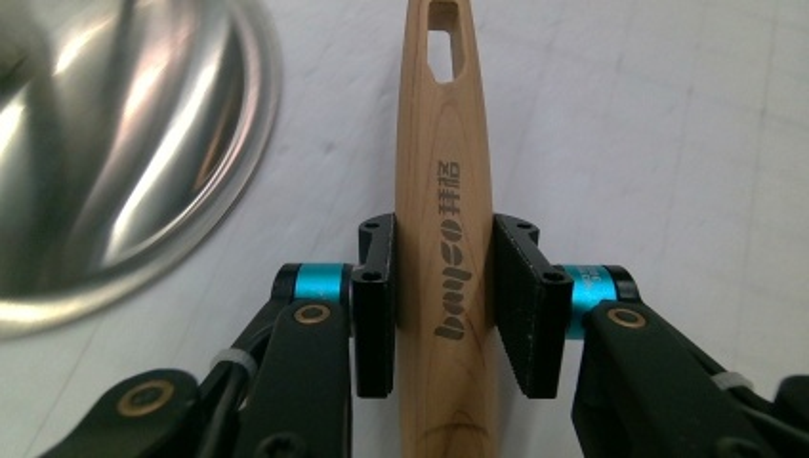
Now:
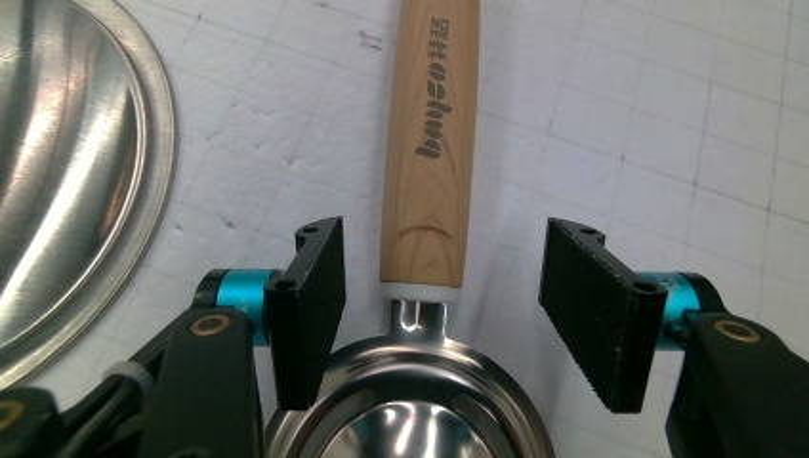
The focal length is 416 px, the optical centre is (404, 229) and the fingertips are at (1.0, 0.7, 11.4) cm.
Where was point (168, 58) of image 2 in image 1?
[267, 9]
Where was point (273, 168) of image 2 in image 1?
[366, 100]
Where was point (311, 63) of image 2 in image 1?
[395, 11]
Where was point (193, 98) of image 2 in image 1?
[292, 40]
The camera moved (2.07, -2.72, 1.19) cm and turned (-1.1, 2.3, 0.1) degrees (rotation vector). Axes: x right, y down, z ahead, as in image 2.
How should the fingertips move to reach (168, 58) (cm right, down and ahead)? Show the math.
Same point in image 1: (267, 9)
Lens distortion: small
Corrected for the turn = (267, 9) rotated by (1.1, -2.3, -0.1) degrees = (246, -4)
Parallax in x = 246 - 168 = 78 px
Pixels from centre = 246 - 404 = -158 px
Depth = (focal length · move right - pixels from centre · move ahead) / parallax = (416 · 2.07 - (-158) · 1.19) / 78 = (861.12 - (-188.02)) / 78 = 1049.14 / 78 = 13.5 cm
Right of the camera = (x - centre x) · depth / focal length = (168 - 404) · 13.5 / 416 = -7.7 cm
Down from the camera = (y - centre y) · depth / focal length = (58 - 229) · 13.5 / 416 = -5.5 cm
Offset = (right, down, depth) - fingertips = (-7.7, -5.5, 13.5) - (1.0, 0.7, 11.4) = (-8.7, -6.2, 2.1) cm
Would closing now pinch that exact spot? no
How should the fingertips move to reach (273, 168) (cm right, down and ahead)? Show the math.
Same point in image 1: (366, 100)
Lens distortion: small
Corrected for the turn = (366, 100) rotated by (1.1, -2.3, -0.1) degrees = (349, 91)
Parallax in y = 91 - 168 = -77 px
Pixels from centre = 91 - 229 = -138 px
Depth = (focal length · move down - pixels from centre · move ahead) / parallax = (416 · (-2.72) - (-138) · 1.19) / (-77) = (-1131.52 - (-164.22)) / (-77) = -967.3 / (-77) = 12.6 cm
Right of the camera = (x - centre x) · depth / focal length = (273 - 404) · 12.6 / 416 = -4.0 cm
Down from the camera = (y - centre y) · depth / focal length = (168 - 229) · 12.6 / 416 = -1.8 cm
Offset = (right, down, depth) - fingertips = (-4.0, -1.8, 12.6) - (1.0, 0.7, 11.4) = (-5.0, -2.5, 1.2) cm
Would closing now pinch that exact spot? no
